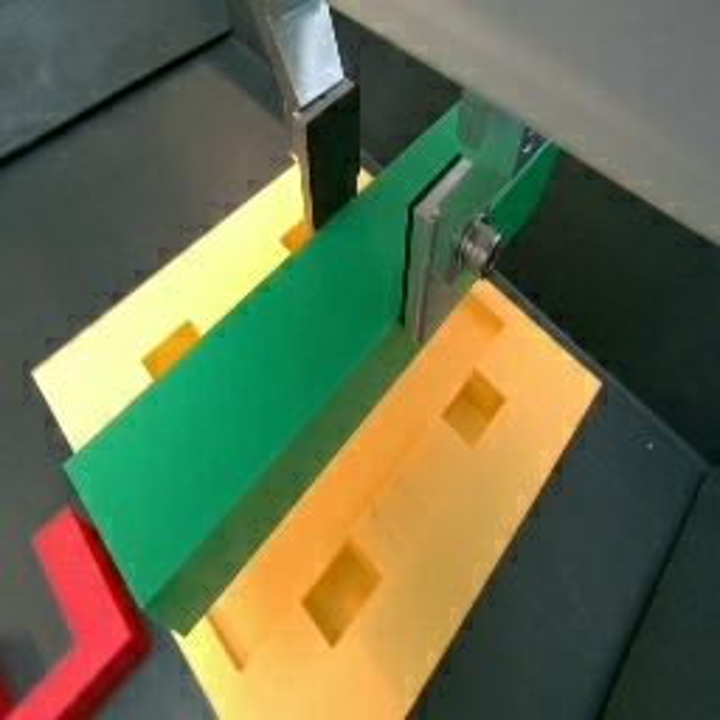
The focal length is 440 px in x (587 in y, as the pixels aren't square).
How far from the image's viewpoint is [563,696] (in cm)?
23.4

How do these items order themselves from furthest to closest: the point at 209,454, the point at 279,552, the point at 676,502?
the point at 676,502, the point at 279,552, the point at 209,454

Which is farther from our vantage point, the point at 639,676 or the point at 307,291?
the point at 639,676

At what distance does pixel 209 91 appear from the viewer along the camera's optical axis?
1.460 ft

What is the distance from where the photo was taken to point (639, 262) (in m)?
0.266

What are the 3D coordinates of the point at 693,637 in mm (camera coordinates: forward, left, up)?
(224, -175, -107)

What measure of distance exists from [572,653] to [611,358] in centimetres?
15.6

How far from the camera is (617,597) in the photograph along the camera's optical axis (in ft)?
0.840

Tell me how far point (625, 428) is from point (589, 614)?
0.104 metres

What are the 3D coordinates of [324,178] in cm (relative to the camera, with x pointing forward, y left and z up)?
(14.1, 0.9, 4.4)

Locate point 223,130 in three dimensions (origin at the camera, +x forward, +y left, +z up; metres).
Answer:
(0.420, 0.123, 0.165)

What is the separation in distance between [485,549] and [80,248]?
346 mm

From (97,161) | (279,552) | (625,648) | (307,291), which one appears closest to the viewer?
(307,291)

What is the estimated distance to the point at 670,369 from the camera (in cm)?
28.3

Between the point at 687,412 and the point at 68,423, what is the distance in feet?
1.236

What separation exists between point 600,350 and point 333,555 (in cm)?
22.6

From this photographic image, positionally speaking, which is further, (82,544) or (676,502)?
(676,502)

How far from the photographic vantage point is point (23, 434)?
28.5 cm

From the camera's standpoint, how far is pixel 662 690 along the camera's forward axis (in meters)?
0.216

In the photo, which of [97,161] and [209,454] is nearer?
[209,454]

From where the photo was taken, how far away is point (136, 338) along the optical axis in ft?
0.836

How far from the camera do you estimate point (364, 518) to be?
216 mm

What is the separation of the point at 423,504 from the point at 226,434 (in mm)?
133
